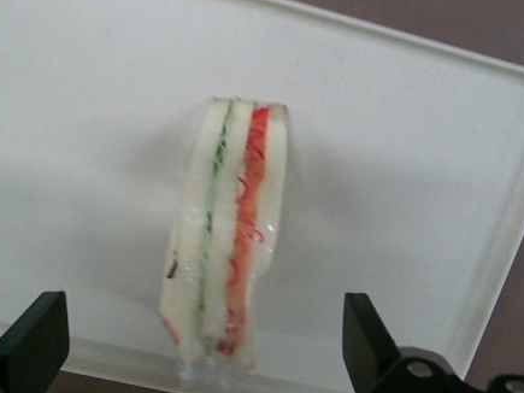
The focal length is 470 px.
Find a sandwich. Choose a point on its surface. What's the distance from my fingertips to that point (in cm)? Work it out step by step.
Where the fingertips would meet: pixel (209, 299), depth ≈ 16.3 cm
Sandwich: pixel (225, 235), depth ≈ 24.1 cm
Ahead = object depth - fingertip depth = 24.1 - 16.3 = 7.8 cm
Right of the fingertips ≈ 0.3 cm
Down from the fingertips ≈ -0.8 cm
Straight-line distance = √(ahead² + right² + down²) = √(7.8² + 0.3² + (-0.8)²) = 7.8 cm
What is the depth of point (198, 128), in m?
0.291
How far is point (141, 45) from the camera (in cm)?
27.9
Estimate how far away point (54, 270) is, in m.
0.307
